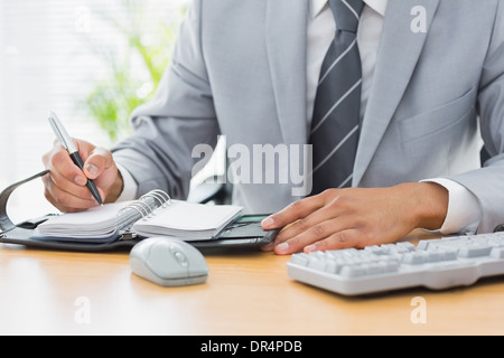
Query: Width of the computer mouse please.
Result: 0.051 metres
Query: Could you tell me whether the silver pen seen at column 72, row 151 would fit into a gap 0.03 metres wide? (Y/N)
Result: Y
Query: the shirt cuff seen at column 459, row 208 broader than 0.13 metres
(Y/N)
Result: N
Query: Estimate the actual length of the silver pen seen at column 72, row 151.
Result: 0.147 metres
